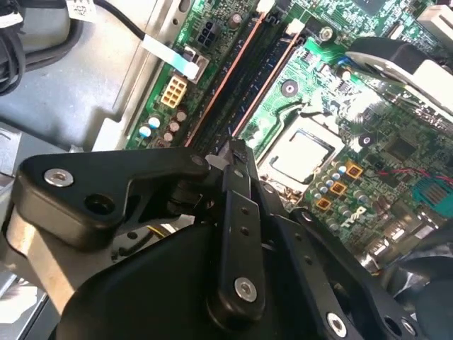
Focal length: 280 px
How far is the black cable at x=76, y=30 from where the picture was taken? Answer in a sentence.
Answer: The depth is 7.1 in.
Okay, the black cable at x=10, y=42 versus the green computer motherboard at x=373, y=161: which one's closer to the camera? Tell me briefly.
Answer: The black cable, I think.
